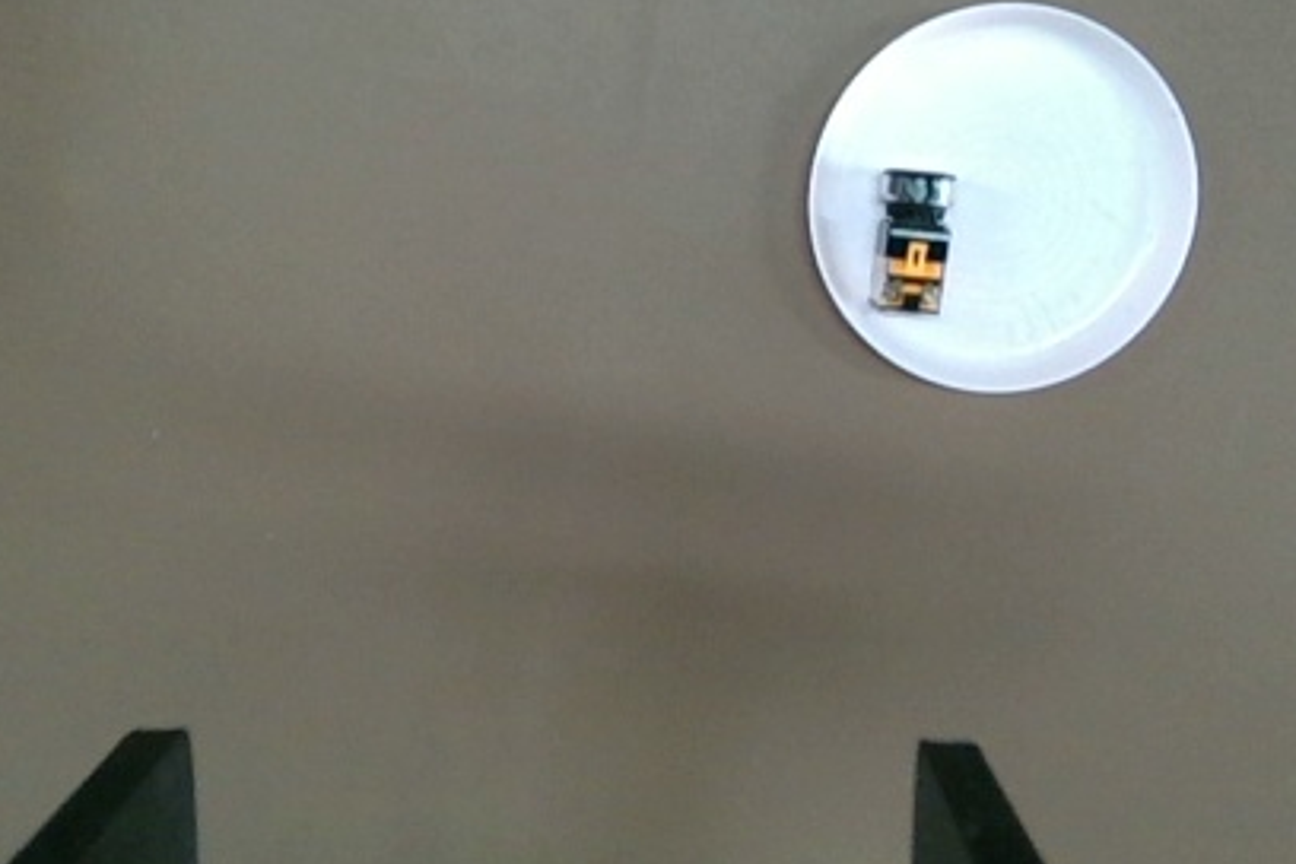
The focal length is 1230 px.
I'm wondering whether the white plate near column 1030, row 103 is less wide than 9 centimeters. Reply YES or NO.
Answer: NO
